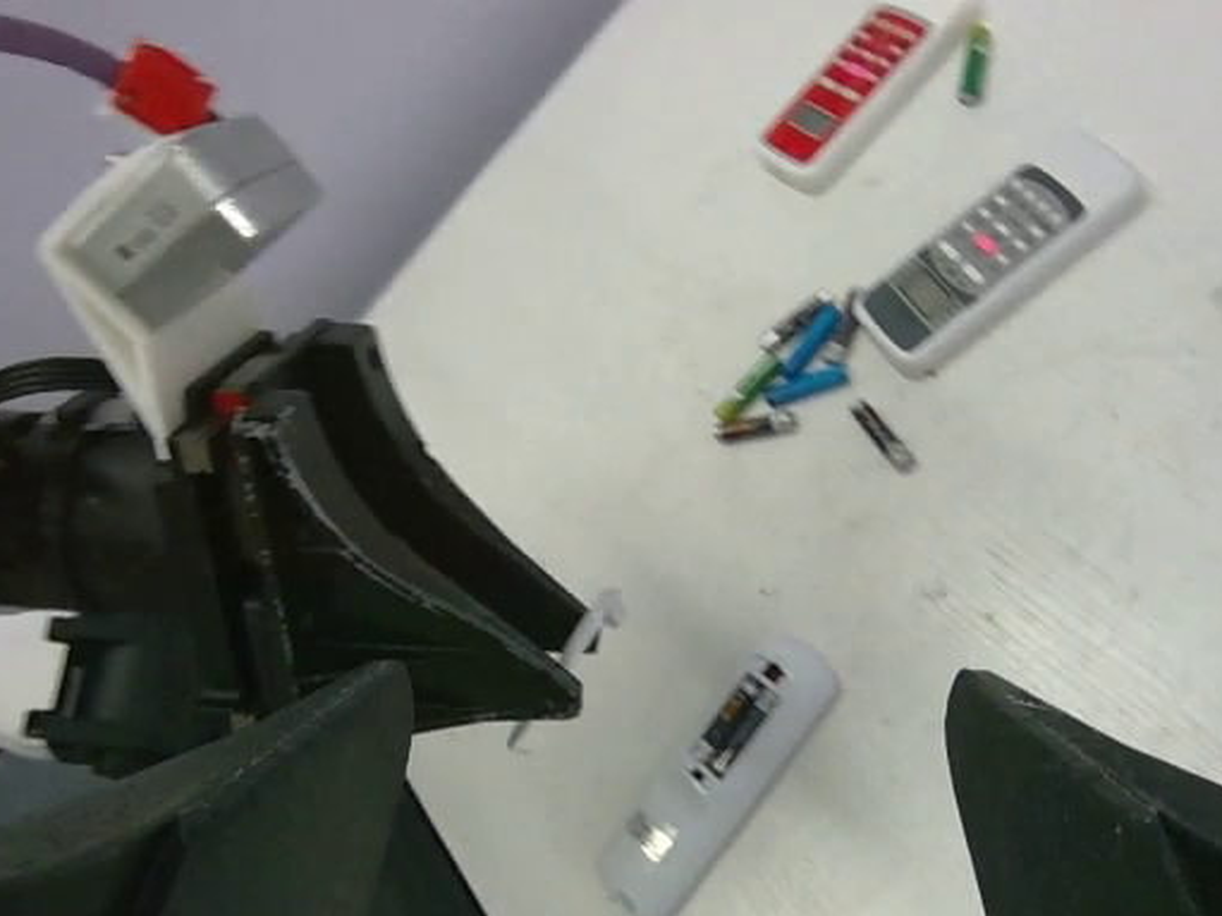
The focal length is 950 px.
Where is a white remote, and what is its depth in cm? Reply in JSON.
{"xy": [1077, 192], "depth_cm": 42.4}
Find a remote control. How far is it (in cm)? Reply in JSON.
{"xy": [876, 70], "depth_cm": 50.4}
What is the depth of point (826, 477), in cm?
45.8
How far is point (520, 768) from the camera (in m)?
0.489
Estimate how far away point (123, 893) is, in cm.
7.3
